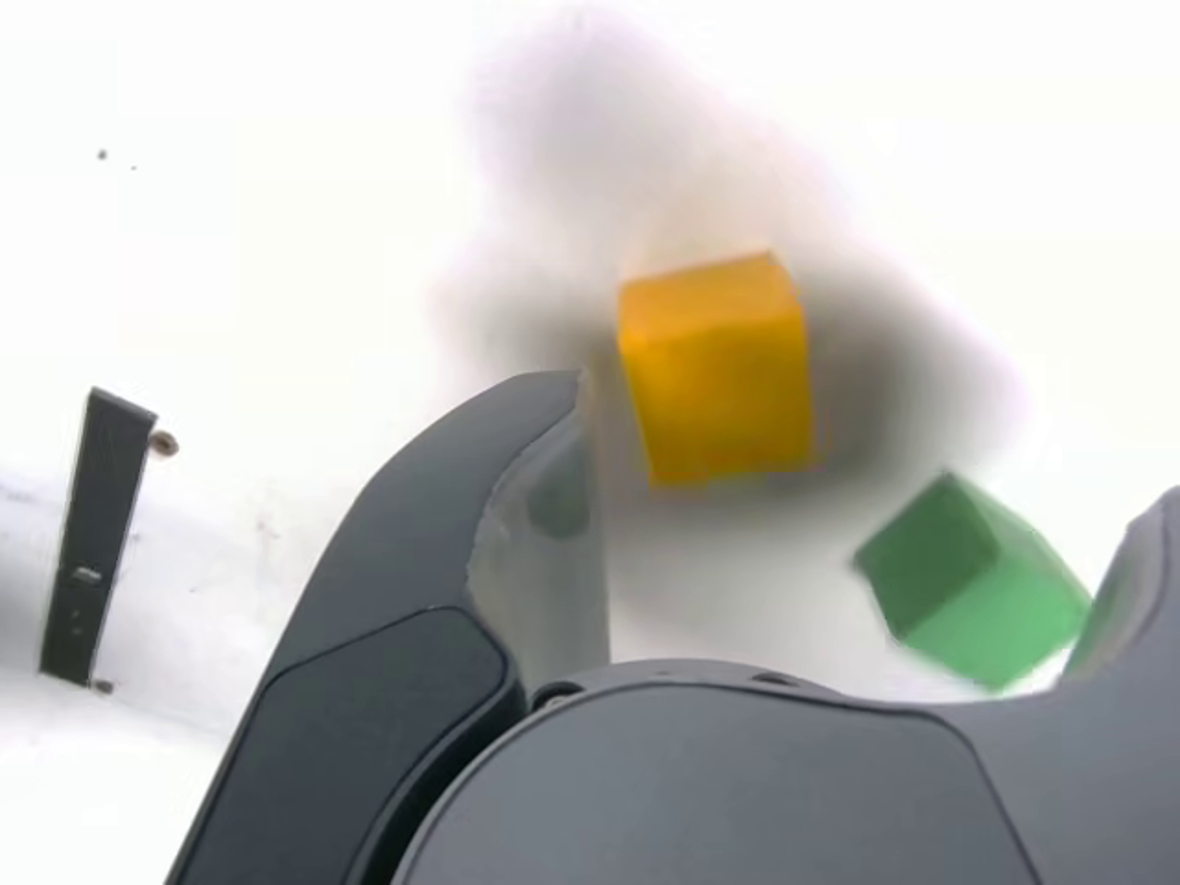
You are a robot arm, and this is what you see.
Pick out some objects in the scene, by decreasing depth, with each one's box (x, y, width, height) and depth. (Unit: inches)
black plastic strip: [41, 389, 114, 297]; 8.8 in
green cube: [856, 474, 234, 216]; 7.5 in
orange cube: [618, 253, 197, 232]; 6.2 in

